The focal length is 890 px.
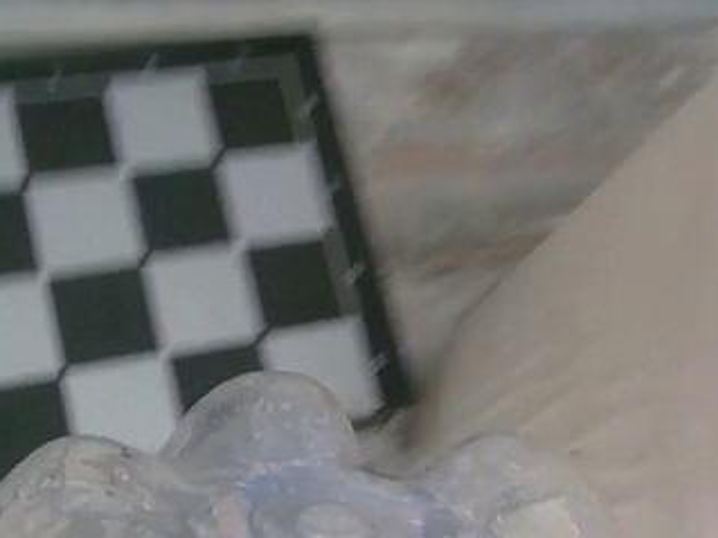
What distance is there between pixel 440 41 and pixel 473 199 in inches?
3.57

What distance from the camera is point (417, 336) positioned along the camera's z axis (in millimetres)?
421

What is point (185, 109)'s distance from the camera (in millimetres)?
383

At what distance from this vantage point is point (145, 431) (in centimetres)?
33.0

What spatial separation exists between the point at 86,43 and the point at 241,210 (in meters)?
0.098

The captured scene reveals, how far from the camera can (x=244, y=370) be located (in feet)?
1.147

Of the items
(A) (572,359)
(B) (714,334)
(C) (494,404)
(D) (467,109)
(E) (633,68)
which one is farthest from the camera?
(E) (633,68)

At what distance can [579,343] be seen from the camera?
0.255m

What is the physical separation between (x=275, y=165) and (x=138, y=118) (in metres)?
0.061

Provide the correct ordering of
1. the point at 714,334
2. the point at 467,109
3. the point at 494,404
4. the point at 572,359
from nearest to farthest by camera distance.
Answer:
the point at 714,334, the point at 572,359, the point at 494,404, the point at 467,109

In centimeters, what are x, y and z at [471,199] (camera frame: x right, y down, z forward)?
(5.6, -3.4, 45.7)

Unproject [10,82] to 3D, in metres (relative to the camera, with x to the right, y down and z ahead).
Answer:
(-0.144, -0.077, 0.365)

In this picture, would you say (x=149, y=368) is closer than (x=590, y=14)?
Yes

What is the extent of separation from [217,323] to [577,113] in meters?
0.247

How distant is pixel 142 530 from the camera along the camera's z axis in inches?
2.83

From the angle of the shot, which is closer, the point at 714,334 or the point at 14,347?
the point at 714,334

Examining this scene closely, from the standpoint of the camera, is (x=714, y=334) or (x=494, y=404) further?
(x=494, y=404)

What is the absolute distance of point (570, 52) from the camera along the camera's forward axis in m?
0.510

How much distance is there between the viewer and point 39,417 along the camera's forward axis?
0.320 meters

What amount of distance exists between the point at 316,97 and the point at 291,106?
12mm

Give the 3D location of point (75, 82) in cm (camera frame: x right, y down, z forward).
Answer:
(-11.9, -7.8, 37.3)

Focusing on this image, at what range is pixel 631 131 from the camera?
50.3 centimetres

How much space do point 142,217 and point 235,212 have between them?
3.8 cm
